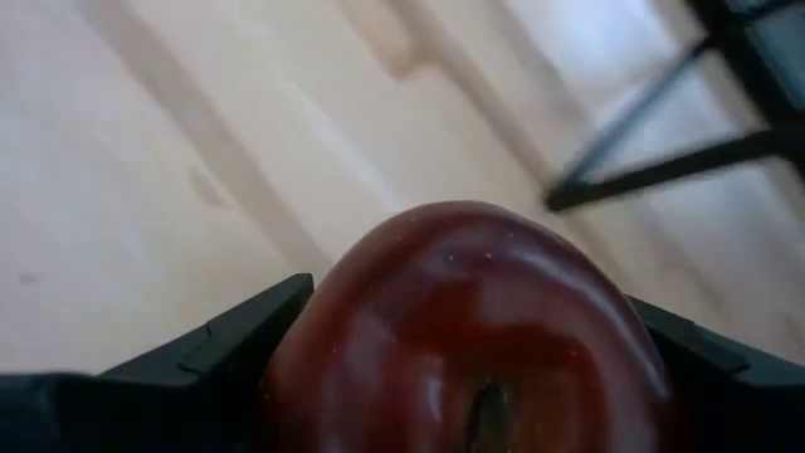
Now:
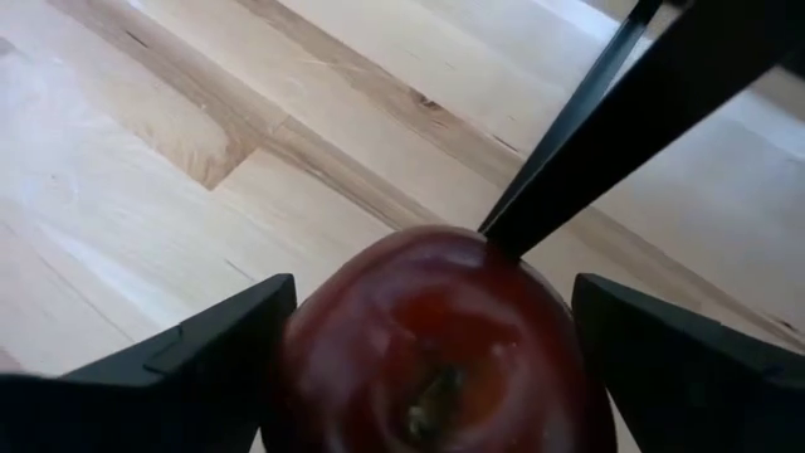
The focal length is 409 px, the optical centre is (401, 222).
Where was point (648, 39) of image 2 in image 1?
[700, 73]
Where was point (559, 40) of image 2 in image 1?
[644, 52]
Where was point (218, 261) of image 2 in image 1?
[400, 139]
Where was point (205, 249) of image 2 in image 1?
[392, 127]
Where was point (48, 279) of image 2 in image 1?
[280, 113]
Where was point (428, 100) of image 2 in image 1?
[553, 66]
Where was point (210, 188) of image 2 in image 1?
[399, 80]
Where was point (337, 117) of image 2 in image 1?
[491, 56]
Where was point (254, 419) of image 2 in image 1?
on the gripper
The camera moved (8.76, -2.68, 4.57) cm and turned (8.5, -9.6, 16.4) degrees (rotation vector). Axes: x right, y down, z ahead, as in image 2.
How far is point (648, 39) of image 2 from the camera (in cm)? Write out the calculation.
In image 1: (700, 73)
Lens distortion: small
Corrected for the turn = (700, 73) rotated by (-8.5, 9.6, -16.4) degrees = (743, 30)
Parallax in x = 743 - 648 = 95 px
Pixels from centre = 743 - 401 = 342 px
Depth = (focal length * move right - pixels from centre * move ahead) / parallax = (409 * 8.76 - 342 * 4.57) / 95 = (3582.84 - 1562.94) / 95 = 2019.9 / 95 = 21.3 cm
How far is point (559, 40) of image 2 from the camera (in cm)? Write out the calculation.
In image 1: (644, 52)
Lens distortion: small
Corrected for the turn = (644, 52) rotated by (-8.5, 9.6, -16.4) degrees = (672, 32)
Parallax in x = 672 - 559 = 113 px
Pixels from centre = 672 - 401 = 271 px
Depth = (focal length * move right - pixels from centre * move ahead) / parallax = (409 * 8.76 - 271 * 4.57) / 113 = (3582.84 - 1238.47) / 113 = 2344.37 / 113 = 20.7 cm
